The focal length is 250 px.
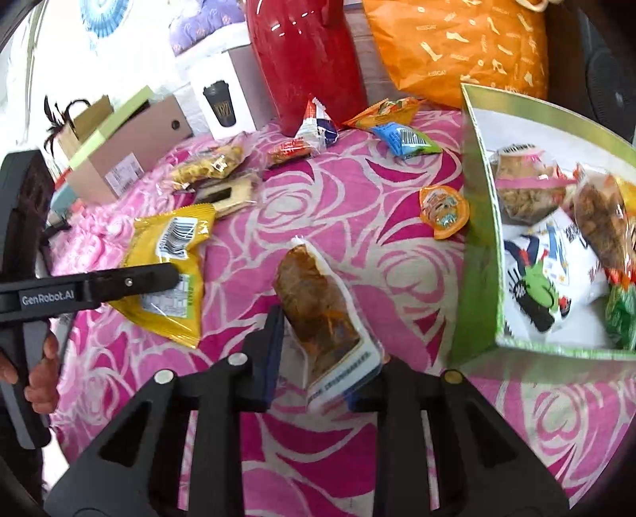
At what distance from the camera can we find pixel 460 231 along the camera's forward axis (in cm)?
14.5

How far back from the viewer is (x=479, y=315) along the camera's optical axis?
0.236ft

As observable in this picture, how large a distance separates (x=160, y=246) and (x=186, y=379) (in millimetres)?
119

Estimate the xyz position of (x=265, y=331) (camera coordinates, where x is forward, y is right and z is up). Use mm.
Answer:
(96, -17, -33)

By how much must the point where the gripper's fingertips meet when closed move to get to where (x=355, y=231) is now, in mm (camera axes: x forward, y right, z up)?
(40, 33, 50)

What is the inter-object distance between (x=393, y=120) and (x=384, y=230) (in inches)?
5.02

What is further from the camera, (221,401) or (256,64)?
(256,64)

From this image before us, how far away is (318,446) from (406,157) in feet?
0.75

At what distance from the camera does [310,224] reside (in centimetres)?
18.2

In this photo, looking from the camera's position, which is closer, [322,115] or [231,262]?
[231,262]

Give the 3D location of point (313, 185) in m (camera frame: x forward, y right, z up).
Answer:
(0.210, 0.005, 0.057)

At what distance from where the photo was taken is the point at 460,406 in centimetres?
5.1

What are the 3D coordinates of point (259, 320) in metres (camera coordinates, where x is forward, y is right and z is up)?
(0.145, -0.029, -0.043)

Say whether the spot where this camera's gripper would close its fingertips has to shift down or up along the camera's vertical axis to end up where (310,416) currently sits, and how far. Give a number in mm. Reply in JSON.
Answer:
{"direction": "down", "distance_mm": 47}

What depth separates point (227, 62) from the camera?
0.26 meters

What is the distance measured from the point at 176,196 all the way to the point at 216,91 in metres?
0.18

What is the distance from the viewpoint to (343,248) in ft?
0.53

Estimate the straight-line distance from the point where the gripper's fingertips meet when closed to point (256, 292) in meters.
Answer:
0.04

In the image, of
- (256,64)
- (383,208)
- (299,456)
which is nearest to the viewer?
(299,456)

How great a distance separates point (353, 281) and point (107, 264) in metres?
0.32

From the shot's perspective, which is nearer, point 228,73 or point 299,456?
point 299,456

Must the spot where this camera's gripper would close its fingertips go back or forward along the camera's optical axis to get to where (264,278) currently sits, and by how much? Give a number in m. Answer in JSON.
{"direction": "forward", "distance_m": 0.033}

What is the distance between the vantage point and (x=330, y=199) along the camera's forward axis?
194 mm

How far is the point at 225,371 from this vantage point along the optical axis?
0.07 meters

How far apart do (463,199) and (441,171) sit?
6.1 centimetres

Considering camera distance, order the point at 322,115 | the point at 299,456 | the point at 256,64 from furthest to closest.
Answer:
the point at 256,64, the point at 322,115, the point at 299,456

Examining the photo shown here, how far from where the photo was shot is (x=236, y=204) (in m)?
0.21
